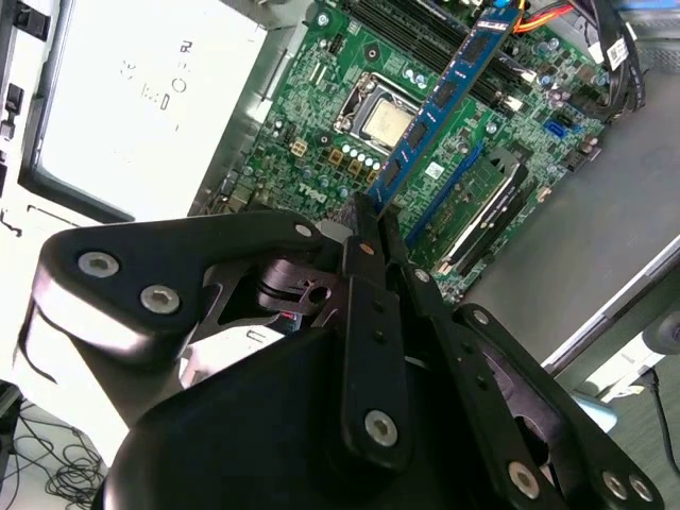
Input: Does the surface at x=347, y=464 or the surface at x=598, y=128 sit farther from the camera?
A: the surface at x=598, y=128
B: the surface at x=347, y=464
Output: A
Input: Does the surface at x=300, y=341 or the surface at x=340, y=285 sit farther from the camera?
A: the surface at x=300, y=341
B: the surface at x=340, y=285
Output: B
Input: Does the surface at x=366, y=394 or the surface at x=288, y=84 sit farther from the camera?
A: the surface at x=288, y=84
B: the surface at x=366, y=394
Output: A
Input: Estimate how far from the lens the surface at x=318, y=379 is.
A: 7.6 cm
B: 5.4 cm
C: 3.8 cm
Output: A
